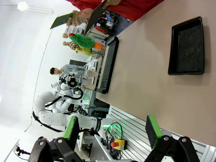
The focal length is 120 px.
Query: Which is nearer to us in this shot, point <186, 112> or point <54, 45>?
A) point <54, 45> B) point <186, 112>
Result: B)
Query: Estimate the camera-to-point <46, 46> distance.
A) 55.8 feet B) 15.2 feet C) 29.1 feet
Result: B)
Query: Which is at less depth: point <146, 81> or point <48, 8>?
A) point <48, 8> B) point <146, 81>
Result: B)
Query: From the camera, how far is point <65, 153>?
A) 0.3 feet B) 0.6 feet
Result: A)
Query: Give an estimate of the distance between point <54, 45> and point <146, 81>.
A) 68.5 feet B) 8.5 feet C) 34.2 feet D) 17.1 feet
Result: D)
